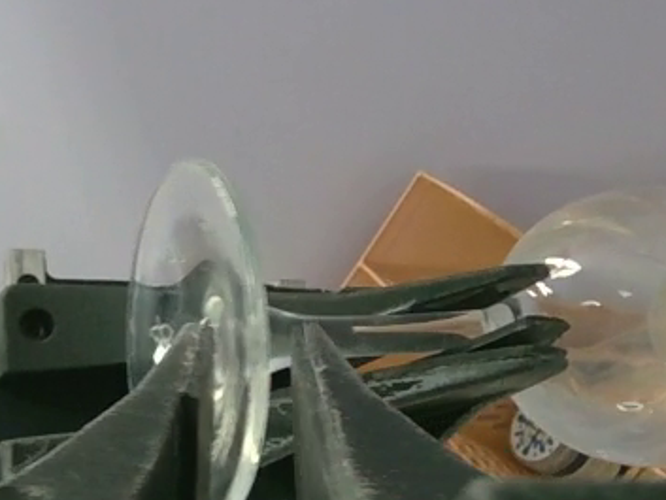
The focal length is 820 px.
* **distance from camera to the spot at column 442, row 489:** 0.08 m
* **distance from camera to the spot at column 357, row 216:** 0.64 m
* **distance from camera to the spot at column 376, row 251:** 0.62 m
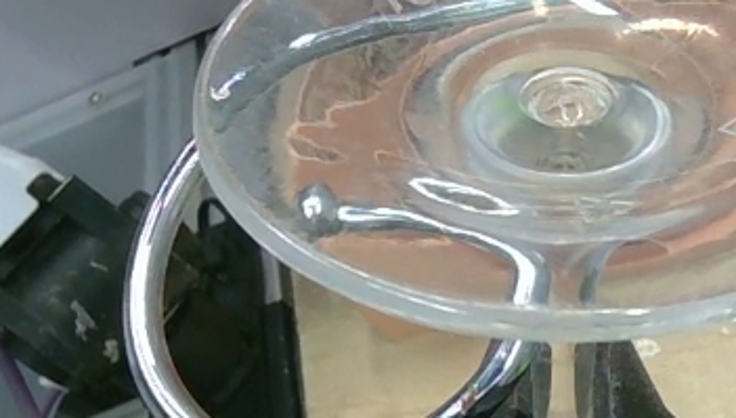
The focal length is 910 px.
* **distance from camera to the spot at column 701, row 51:** 0.09 m
* **distance from camera to the spot at column 533, row 19:** 0.10 m
* **distance from camera to the spot at column 36, row 259:** 0.42 m
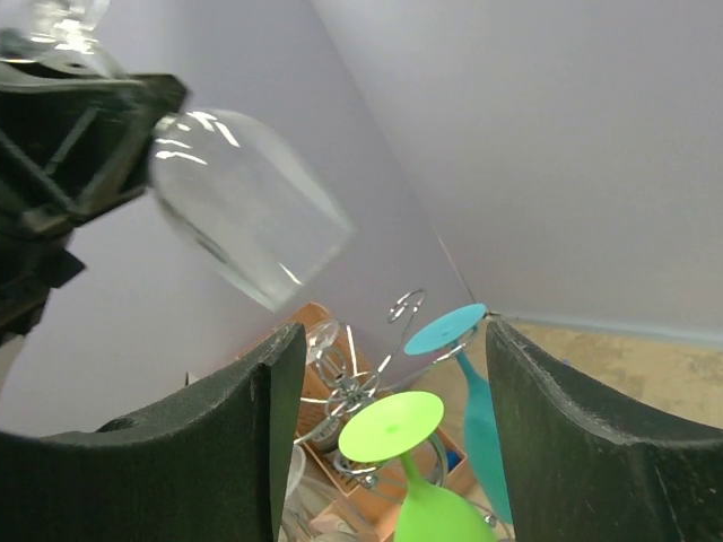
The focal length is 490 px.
* **distance from camera to the spot at column 434, row 168:** 0.95 m
* **distance from camera to the spot at column 112, row 119:** 0.24 m
* **distance from camera to the spot at column 363, row 216:** 1.00 m
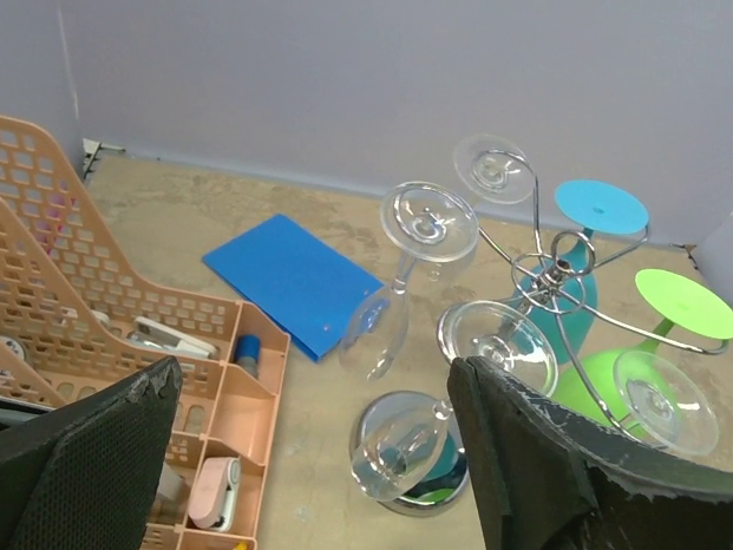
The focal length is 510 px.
* **distance from camera to the spot at column 633, row 405:** 0.29 m
* **distance from camera to the spot at column 639, row 408:** 0.29 m
* **distance from camera to the spot at column 65, row 509:** 0.09 m
